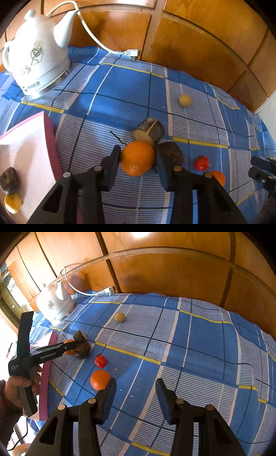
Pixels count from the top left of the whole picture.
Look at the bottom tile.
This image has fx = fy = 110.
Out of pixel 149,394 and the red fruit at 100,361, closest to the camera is pixel 149,394.
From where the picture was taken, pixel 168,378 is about 18 centimetres away.
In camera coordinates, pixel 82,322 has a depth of 30 centimetres.
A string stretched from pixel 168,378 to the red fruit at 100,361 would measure 13 centimetres.
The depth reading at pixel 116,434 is 14 centimetres.
